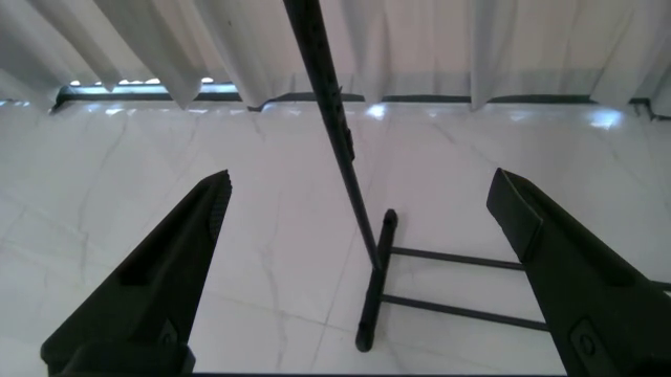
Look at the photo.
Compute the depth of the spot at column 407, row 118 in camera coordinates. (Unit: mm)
About 1301 mm.

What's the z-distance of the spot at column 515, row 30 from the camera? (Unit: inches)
Roughly 42.3 in from the viewpoint.

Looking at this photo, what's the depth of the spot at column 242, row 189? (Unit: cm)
Close to 125.8 cm.

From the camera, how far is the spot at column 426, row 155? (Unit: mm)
The camera is 1169 mm from the spot at column 426, row 155.

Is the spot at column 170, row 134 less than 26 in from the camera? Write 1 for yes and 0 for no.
0

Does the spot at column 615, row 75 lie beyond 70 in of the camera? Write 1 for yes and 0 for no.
0

